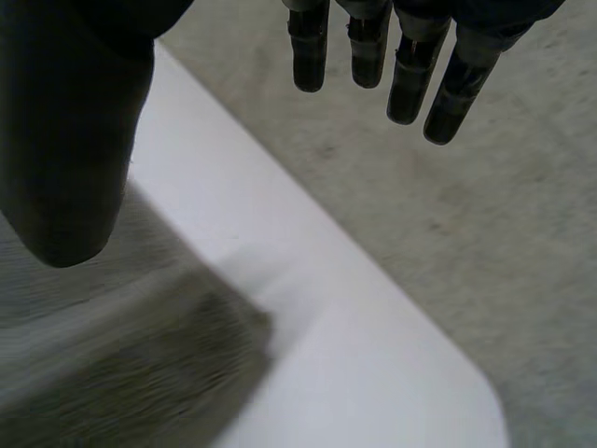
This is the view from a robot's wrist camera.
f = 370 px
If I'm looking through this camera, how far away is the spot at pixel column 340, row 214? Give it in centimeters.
About 60.0 cm
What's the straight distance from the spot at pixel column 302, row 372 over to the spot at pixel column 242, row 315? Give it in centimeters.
About 8.0 cm
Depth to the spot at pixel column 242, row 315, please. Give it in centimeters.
About 35.9 cm
